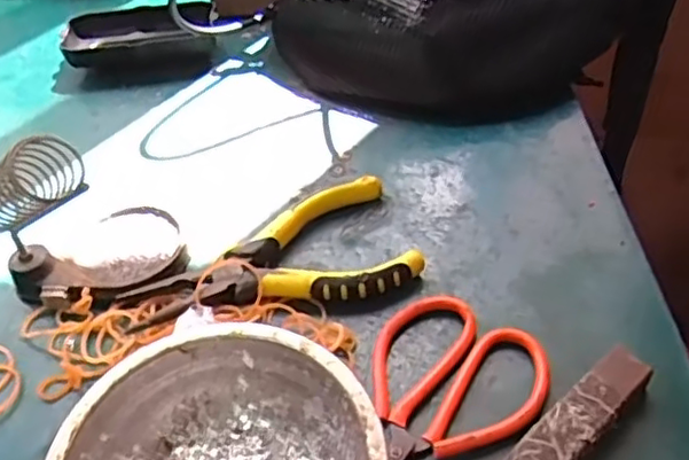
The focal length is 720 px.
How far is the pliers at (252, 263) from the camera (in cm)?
38.8
